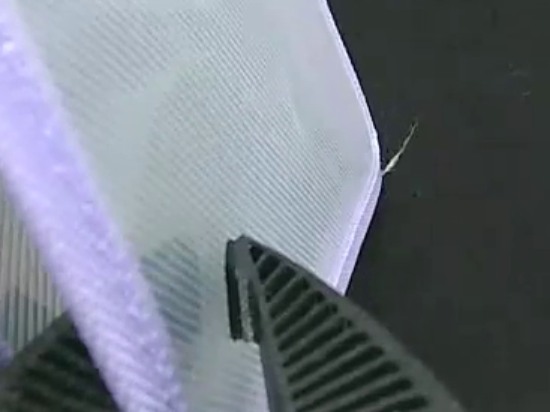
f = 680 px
What's the z-distance of the spot at (492, 53) from the camera?
Options: 310 millimeters | 172 millimeters | 95 millimeters | 559 millimeters
-> 310 millimeters
What is the depth value of the spot at (405, 231)?
Options: 278 millimeters | 451 millimeters | 171 millimeters
-> 278 millimeters
am i right that the spot at (463, 229) is further from camera than the spot at (65, 206)
Options: Yes | No
-> Yes
